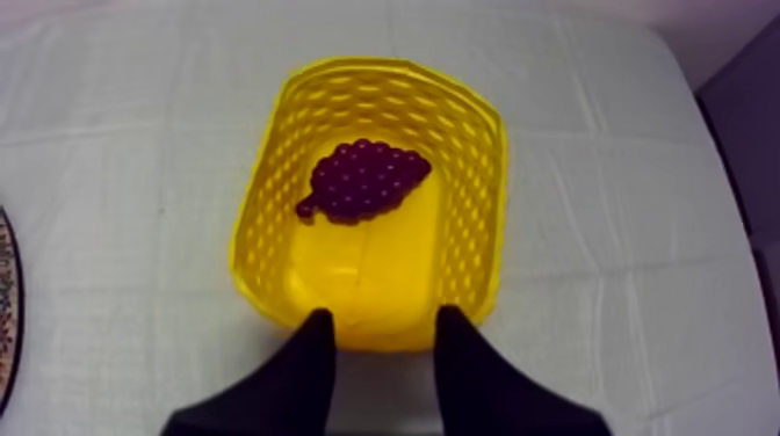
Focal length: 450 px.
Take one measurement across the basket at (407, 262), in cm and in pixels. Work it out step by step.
True size ≈ 17.2 cm
Edge pixels: (247, 192), (503, 216)
Apparent size = √((503 - 247)² + (216 - 192)²) = 257 px
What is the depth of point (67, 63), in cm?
38.8
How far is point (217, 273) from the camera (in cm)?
35.3
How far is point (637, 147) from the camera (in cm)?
49.3
